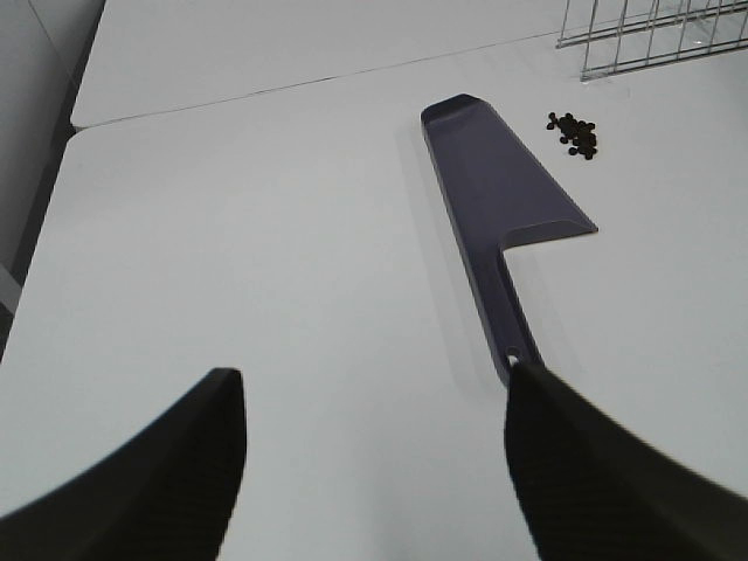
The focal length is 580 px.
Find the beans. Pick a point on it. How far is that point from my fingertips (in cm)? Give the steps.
Where the fingertips would meet: pixel (371, 406), depth ≈ 12.1 cm
Beans: pixel (573, 133), depth ≈ 56.3 cm
Forward = object depth − fingertip depth = 56.3 − 12.1 = 44.2 cm
Right of the fingertips ≈ 19.6 cm
Down from the fingertips ≈ -14.9 cm
Distance = √(forward² + right² + down²) = √(44.2² + 19.6² + (-14.9)²) = 50.6 cm
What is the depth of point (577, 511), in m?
0.087
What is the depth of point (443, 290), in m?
0.462
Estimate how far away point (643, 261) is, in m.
0.455
